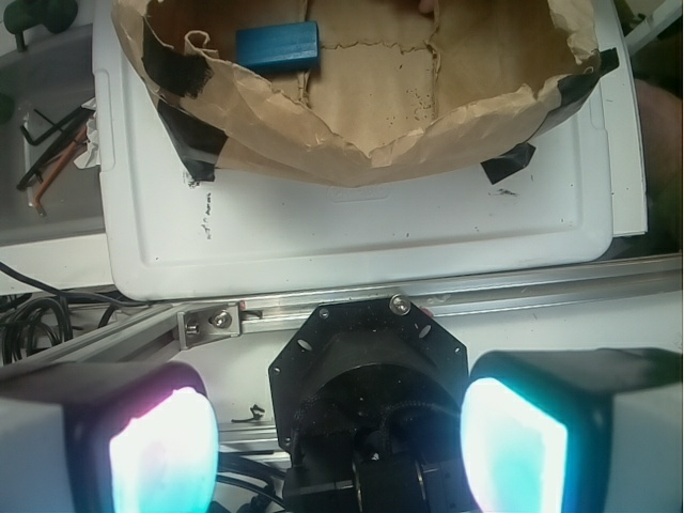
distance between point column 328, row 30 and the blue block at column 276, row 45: 4 cm
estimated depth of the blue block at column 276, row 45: 23 cm
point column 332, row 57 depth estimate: 24 cm
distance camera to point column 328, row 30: 24 cm
